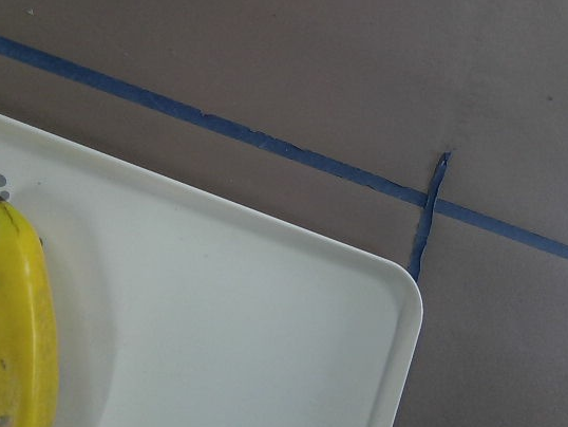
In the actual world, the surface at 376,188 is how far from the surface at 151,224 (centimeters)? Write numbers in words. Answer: fifteen centimetres
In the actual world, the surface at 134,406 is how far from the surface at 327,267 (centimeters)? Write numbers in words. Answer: fourteen centimetres
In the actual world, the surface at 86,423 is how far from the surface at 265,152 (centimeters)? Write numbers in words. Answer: nineteen centimetres
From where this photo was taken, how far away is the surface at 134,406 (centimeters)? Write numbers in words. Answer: twenty-eight centimetres
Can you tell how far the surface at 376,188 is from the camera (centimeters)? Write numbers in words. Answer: thirty-three centimetres
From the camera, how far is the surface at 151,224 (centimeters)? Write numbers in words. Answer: twenty-nine centimetres
